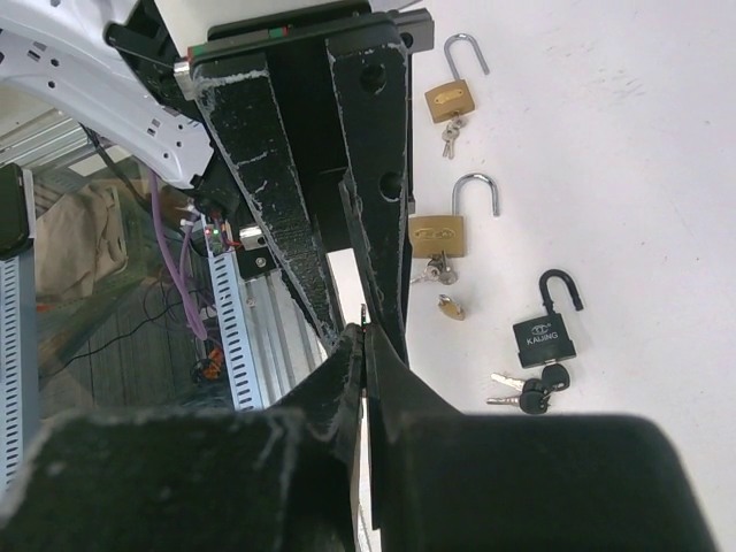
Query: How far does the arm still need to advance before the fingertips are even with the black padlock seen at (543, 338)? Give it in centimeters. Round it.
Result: 17 cm
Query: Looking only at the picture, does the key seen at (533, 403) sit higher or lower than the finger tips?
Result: lower
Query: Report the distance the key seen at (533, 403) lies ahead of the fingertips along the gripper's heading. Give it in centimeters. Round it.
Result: 12 cm
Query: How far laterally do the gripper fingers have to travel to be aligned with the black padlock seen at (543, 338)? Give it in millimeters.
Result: right: 185 mm
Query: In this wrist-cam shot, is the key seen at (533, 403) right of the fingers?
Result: yes
